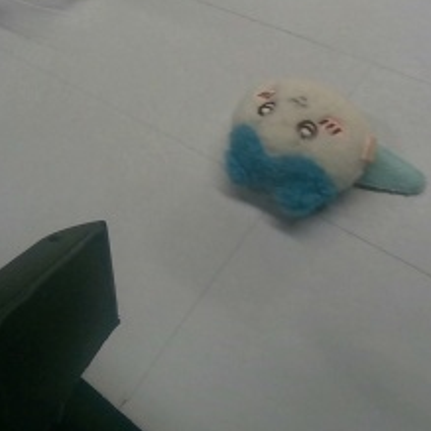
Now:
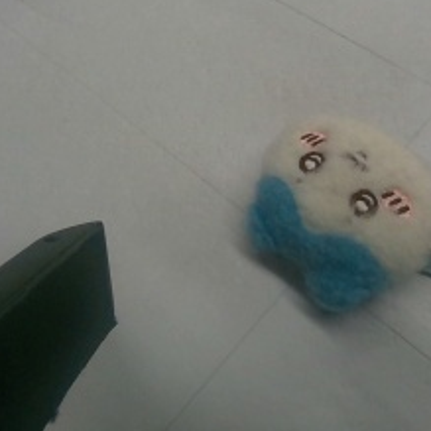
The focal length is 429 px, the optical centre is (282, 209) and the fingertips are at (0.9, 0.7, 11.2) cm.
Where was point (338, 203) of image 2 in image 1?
[288, 131]
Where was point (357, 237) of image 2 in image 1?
[305, 153]
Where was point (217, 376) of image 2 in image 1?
[208, 293]
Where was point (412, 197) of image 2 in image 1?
[341, 121]
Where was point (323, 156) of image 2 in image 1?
[275, 103]
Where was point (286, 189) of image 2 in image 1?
[250, 130]
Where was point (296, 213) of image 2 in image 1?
[258, 144]
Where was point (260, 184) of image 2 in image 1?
[231, 133]
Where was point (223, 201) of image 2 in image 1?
[206, 160]
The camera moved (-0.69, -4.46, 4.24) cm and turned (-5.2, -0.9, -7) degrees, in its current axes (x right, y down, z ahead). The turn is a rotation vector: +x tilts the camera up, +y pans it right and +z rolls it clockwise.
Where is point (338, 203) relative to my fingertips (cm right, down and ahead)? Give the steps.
In image 1: (288, 131)
Lens distortion: small
With the camera's turn undone = (288, 131) rotated by (5.2, 0.9, 7) degrees = (307, 92)
Parallax in y = 92 - 203 = -111 px
Pixels from centre = 92 - 209 = -117 px
Depth = (focal length * move down - pixels from centre * move ahead) / parallax = (429 * (-4.46) - (-117) * 4.24) / (-111) = (-1913.34 - (-496.08)) / (-111) = -1417.26 / (-111) = 12.8 cm
Right of the camera = (x - centre x) * depth / focal length = (338 - 282) * 12.8 / 429 = 1.7 cm
Down from the camera = (y - centre y) * depth / focal length = (203 - 209) * 12.8 / 429 = -0.2 cm
Offset = (right, down, depth) - fingertips = (1.7, -0.2, 12.8) - (0.9, 0.7, 11.2) = (0.8, -0.9, 1.6) cm
Would the fingertips close on that exact spot? no
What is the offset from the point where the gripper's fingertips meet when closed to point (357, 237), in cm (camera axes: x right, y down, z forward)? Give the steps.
In image 1: (305, 153)
Lens distortion: small
With the camera's turn undone = (305, 153) rotated by (5.2, 0.9, 7) degrees = (321, 117)
Parallax in y = 117 - 237 = -120 px
Pixels from centre = 117 - 209 = -92 px
Depth = (focal length * move down - pixels from centre * move ahead) / parallax = (429 * (-4.46) - (-92) * 4.24) / (-120) = (-1913.34 - (-390.08)) / (-120) = -1523.26 / (-120) = 12.7 cm
Right of the camera = (x - centre x) * depth / focal length = (357 - 282) * 12.7 / 429 = 2.2 cm
Down from the camera = (y - centre y) * depth / focal length = (237 - 209) * 12.7 / 429 = 0.8 cm
Offset = (right, down, depth) - fingertips = (2.2, 0.8, 12.7) - (0.9, 0.7, 11.2) = (1.3, 0.1, 1.5) cm
Would the fingertips close on that exact spot? maybe
